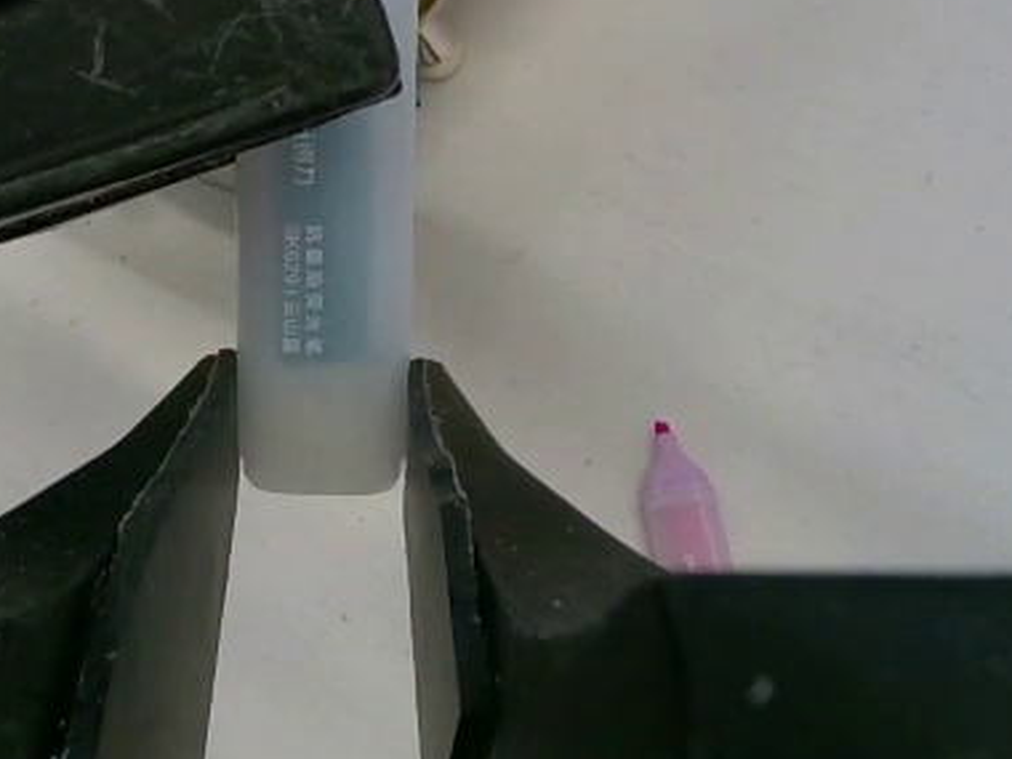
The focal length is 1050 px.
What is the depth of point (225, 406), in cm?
12.7
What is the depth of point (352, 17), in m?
0.112
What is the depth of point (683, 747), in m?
0.032
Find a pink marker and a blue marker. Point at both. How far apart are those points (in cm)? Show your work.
Pink marker: pixel (677, 496), depth: about 33.9 cm
Blue marker: pixel (323, 195), depth: about 13.3 cm
Offset in the image plane: about 13.5 cm
Depth offset = 33.9 - 13.3 = 20.6 cm
Distance = sqrt(offset in the image plane^2 + depth offset^2) = sqrt(13.5^2 + 20.6^2) = 24.6 cm
